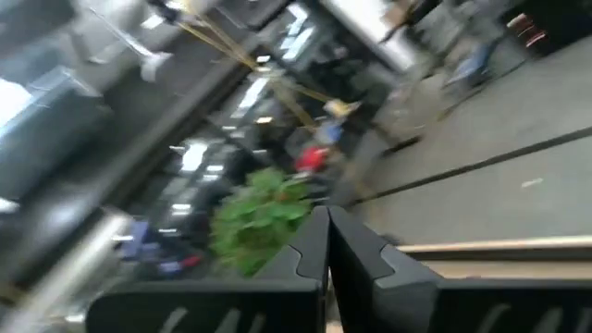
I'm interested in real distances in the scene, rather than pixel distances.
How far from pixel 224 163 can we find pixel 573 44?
3.218m

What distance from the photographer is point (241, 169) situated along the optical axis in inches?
135.47

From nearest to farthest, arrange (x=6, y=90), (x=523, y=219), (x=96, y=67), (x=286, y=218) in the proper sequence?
(x=286, y=218) < (x=523, y=219) < (x=6, y=90) < (x=96, y=67)

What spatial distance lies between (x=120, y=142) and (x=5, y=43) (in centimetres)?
113.9

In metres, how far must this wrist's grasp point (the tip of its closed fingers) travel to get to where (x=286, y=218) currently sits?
0.416

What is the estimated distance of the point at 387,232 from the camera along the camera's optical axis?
246.5 cm

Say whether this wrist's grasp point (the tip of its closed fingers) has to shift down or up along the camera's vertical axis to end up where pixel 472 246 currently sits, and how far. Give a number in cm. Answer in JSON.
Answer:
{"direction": "down", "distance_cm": 13.0}

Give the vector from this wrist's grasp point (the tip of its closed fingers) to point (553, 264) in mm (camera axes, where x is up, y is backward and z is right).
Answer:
(-122, -324, 356)

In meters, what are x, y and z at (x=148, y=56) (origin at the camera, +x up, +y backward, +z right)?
(1.183, -3.185, -1.639)

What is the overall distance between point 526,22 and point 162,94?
3.449 meters

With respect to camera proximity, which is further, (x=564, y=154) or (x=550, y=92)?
(x=550, y=92)

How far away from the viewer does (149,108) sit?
3.215m

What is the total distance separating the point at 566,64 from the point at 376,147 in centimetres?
218.7

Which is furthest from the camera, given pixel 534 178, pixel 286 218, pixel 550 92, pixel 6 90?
pixel 6 90

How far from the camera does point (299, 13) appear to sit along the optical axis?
12.470ft

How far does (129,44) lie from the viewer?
3111 mm

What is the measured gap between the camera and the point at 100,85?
2.999 m

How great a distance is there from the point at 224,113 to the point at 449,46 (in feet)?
8.971

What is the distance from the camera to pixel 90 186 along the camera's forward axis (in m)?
2.929

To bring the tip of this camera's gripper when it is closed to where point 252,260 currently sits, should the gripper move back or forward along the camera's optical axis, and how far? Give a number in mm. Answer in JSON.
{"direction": "forward", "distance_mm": 429}

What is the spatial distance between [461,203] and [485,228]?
1.041 feet

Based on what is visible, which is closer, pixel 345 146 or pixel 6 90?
pixel 6 90

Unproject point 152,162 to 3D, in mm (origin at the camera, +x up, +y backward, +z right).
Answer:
(56, -3193, -1598)

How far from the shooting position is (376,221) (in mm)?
2736

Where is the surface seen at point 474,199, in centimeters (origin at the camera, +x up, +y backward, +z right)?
(-20.1, -189.4, 109.2)

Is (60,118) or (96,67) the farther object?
(96,67)

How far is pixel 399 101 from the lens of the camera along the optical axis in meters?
4.061
